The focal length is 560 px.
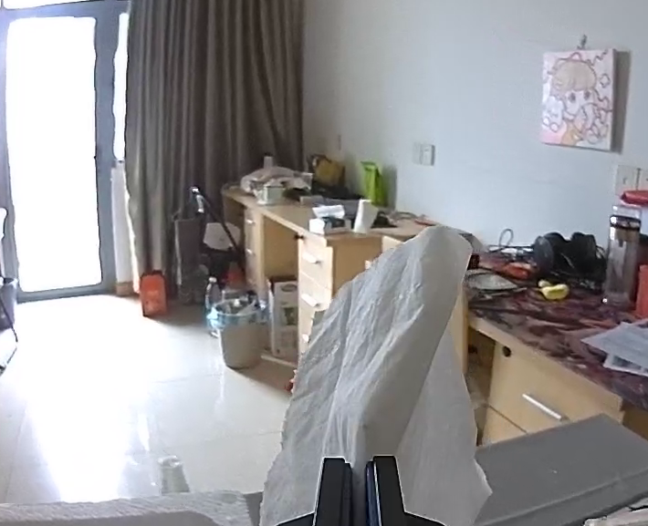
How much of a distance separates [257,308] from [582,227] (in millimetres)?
1605

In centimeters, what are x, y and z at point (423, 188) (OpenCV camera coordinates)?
(42.3, -32.7, 239.5)

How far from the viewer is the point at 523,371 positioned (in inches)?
39.09

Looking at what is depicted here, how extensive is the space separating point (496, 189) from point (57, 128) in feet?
9.530

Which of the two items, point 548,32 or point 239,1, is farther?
point 239,1

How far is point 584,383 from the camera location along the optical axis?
0.822 metres

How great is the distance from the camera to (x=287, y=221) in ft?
7.531

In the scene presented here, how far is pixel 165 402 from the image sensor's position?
2274mm

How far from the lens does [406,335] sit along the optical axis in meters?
0.135

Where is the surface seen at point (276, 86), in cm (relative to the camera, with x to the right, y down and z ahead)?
(-33.3, -121.4, 371.3)

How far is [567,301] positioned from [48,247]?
3393 millimetres

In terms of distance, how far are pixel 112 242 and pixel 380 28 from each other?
2.261 meters

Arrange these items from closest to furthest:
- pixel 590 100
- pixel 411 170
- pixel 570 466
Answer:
pixel 570 466 < pixel 590 100 < pixel 411 170

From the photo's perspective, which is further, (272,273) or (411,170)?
(272,273)

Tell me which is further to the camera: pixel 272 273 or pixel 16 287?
pixel 16 287

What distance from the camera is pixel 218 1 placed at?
346.2 cm

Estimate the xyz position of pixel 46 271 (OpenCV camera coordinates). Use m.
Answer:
(-1.927, 0.014, 3.570)

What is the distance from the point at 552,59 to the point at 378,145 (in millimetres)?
1276

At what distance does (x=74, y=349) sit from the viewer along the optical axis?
2.790m

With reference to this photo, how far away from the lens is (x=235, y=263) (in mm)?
3182

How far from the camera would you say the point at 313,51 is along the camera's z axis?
353.2cm

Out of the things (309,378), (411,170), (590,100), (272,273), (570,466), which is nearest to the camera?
(309,378)

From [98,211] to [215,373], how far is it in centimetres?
172.7
